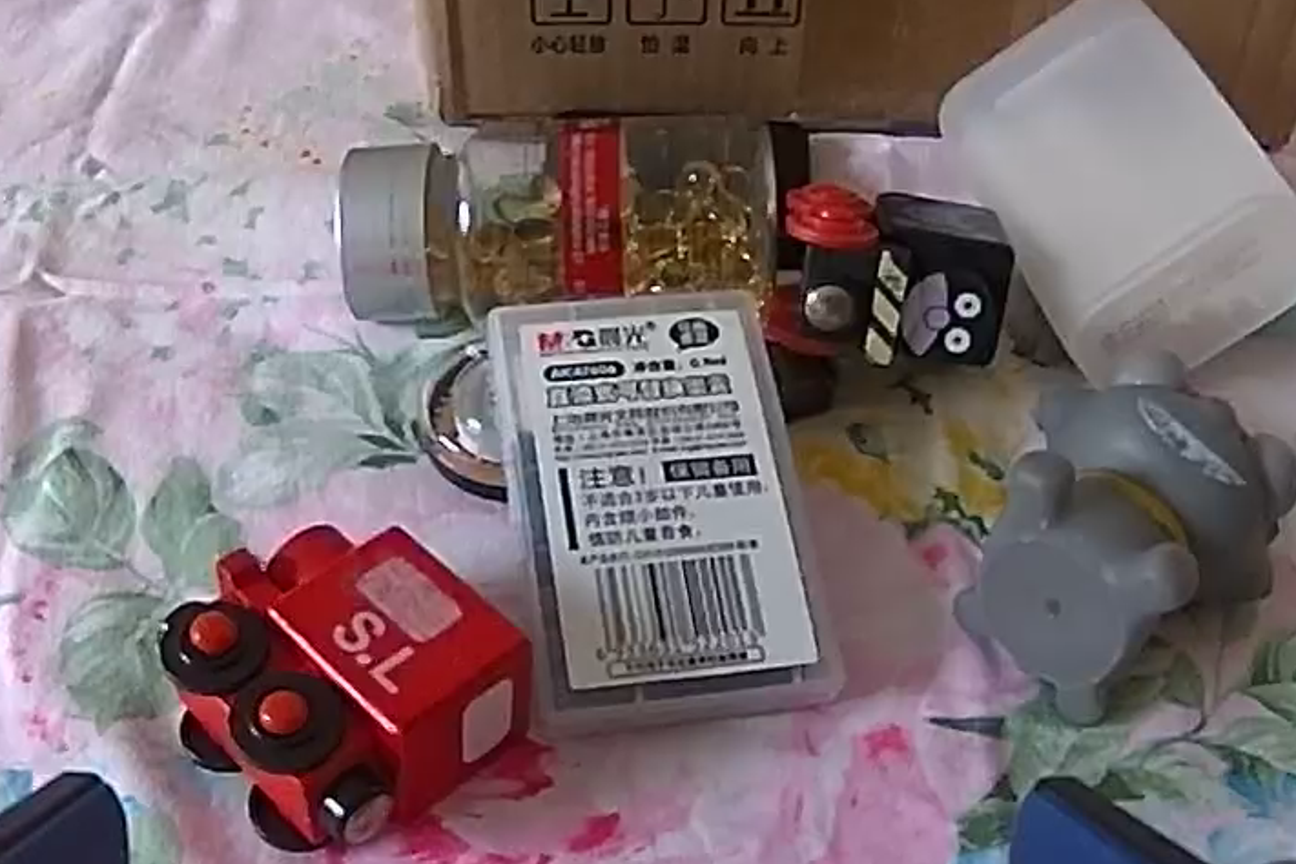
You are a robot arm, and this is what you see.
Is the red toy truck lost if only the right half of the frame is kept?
Yes.
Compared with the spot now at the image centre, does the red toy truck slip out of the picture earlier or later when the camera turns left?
Later.
